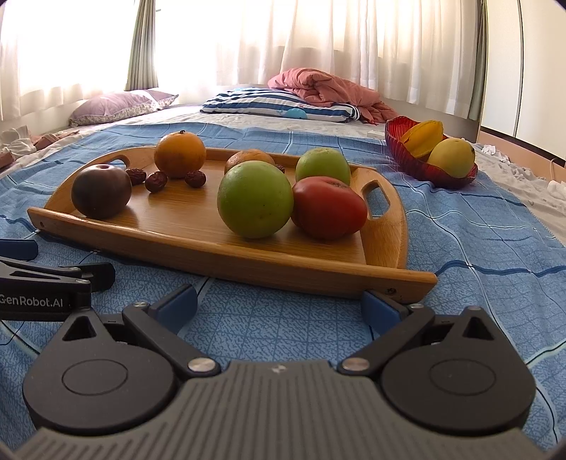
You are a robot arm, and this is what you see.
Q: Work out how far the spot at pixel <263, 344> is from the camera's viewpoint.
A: 0.128 m or so.
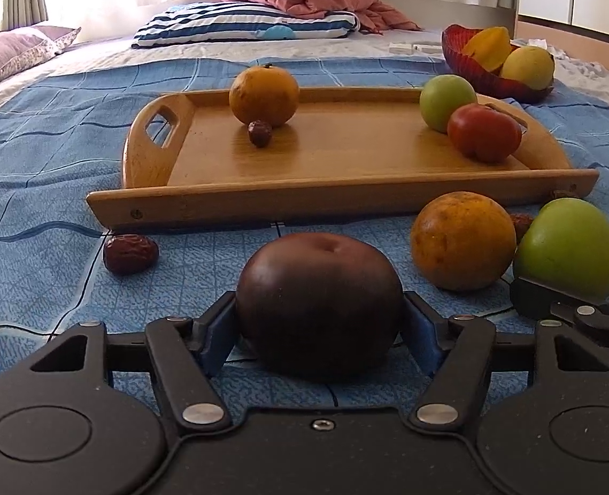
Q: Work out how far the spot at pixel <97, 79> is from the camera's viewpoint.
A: 0.559 m or so.
